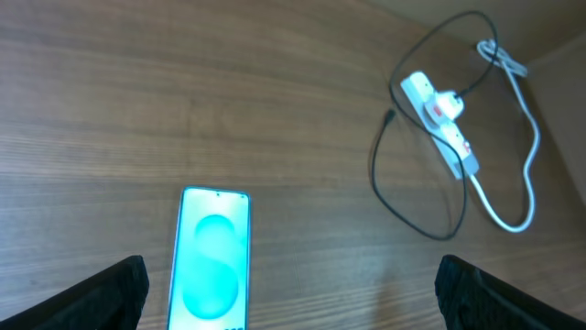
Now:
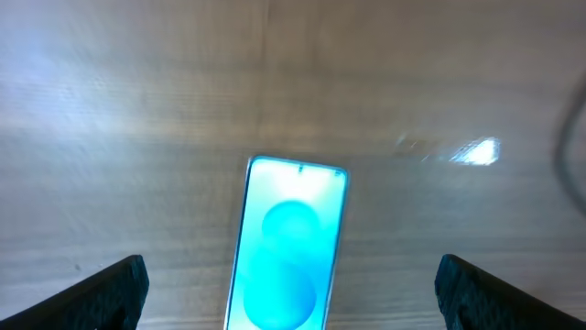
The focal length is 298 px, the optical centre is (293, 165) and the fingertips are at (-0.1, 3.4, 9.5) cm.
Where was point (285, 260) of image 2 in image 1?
[213, 259]
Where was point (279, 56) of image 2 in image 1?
[199, 128]
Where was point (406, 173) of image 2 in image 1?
[287, 198]
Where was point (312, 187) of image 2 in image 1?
[227, 205]
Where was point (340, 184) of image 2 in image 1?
[245, 203]
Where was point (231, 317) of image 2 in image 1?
[172, 314]
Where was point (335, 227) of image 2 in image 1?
[246, 233]
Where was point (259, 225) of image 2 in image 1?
[192, 234]
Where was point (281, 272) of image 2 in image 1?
[210, 268]
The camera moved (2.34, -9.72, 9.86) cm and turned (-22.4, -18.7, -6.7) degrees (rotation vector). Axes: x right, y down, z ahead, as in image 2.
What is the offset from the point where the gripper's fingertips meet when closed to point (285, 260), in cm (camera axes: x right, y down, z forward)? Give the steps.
In image 1: (213, 259)
Lens distortion: small
Corrected for the turn = (213, 259) rotated by (22.4, 18.7, 6.7) degrees = (311, 134)
Disparity in y = 134 - 260 = -126 px
Pixels from centre = 134 - 165 = -31 px
Depth = (focal length * move down - pixels from centre * move ahead) / disparity = (298 * (-9.72) - (-31) * 9.86) / (-126) = (-2896.56 - (-305.66)) / (-126) = -2590.9 / (-126) = 20.6 cm
Right of the camera = (x - centre x) * depth / focal length = (285 - 293) * 20.6 / 298 = -0.6 cm
Down from the camera = (y - centre y) * depth / focal length = (260 - 165) * 20.6 / 298 = 6.6 cm
Offset = (right, down, depth) - fingertips = (-0.6, 6.6, 20.6) - (-0.1, 3.4, 9.5) = (-0.5, 3.2, 11.1) cm
Between the fingers? no
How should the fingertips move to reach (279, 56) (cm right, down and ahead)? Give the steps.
In image 1: (199, 128)
Lens distortion: small
Corrected for the turn = (199, 128) rotated by (22.4, 18.7, 6.7) degrees = (307, -5)
Disparity in y = -5 - 56 = -61 px
Pixels from centre = -5 - 165 = -170 px
Depth = (focal length * move down - pixels from centre * move ahead) / disparity = (298 * (-9.72) - (-170) * 9.86) / (-61) = (-2896.56 - (-1676.2)) / (-61) = -1220.36 / (-61) = 20.0 cm
Right of the camera = (x - centre x) * depth / focal length = (279 - 293) * 20.0 / 298 = -0.9 cm
Down from the camera = (y - centre y) * depth / focal length = (56 - 165) * 20.0 / 298 = -7.3 cm
Offset = (right, down, depth) - fingertips = (-0.9, -7.3, 20.0) - (-0.1, 3.4, 9.5) = (-0.8, -10.7, 10.5) cm
Between the fingers? no
